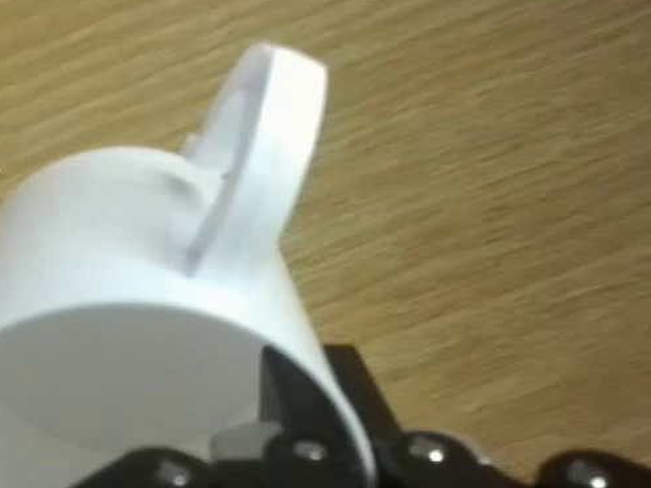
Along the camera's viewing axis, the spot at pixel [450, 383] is 0.253 meters out.
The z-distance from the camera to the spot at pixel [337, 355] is 0.168 meters.
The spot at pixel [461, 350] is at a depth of 0.252 meters.
